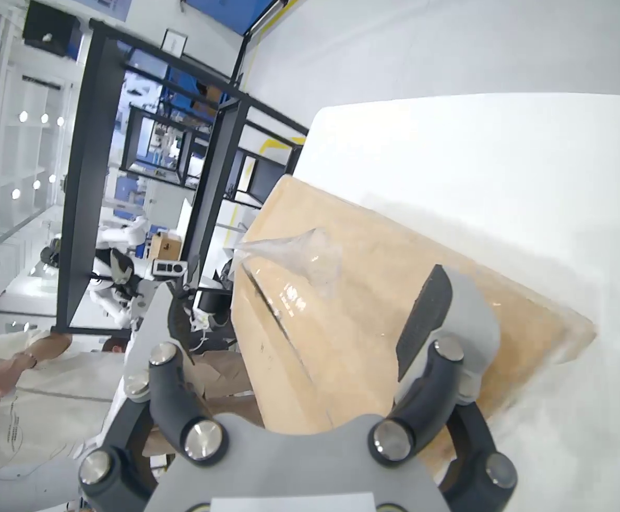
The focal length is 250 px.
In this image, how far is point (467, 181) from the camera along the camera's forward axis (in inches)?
11.54

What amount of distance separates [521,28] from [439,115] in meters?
0.902

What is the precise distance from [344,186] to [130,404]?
0.458m

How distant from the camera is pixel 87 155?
57.3 cm

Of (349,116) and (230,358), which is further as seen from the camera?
(230,358)

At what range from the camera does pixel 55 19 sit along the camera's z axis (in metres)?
2.074

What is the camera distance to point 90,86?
505mm

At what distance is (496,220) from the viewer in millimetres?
261

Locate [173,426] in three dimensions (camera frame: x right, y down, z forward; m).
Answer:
(-0.035, 0.043, 0.061)

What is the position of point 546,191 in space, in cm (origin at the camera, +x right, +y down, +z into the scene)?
(22.4, -6.0, 22.7)

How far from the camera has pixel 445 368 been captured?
0.067m

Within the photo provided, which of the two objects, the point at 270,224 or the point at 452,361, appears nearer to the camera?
the point at 452,361

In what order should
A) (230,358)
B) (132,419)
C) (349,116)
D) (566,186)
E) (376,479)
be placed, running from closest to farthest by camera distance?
(376,479) → (132,419) → (566,186) → (349,116) → (230,358)

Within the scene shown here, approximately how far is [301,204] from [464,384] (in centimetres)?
22.4

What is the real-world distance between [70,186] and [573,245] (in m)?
0.864

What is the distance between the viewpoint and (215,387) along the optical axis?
0.801 meters

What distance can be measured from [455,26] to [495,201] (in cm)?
119.6

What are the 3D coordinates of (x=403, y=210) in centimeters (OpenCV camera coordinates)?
(13.2, -6.0, 36.1)

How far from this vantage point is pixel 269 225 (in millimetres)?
317

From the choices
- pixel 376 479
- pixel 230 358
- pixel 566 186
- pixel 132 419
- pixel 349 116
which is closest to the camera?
pixel 376 479

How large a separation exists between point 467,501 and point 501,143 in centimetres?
32.8

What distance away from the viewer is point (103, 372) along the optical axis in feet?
2.225

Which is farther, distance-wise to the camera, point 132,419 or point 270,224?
point 270,224
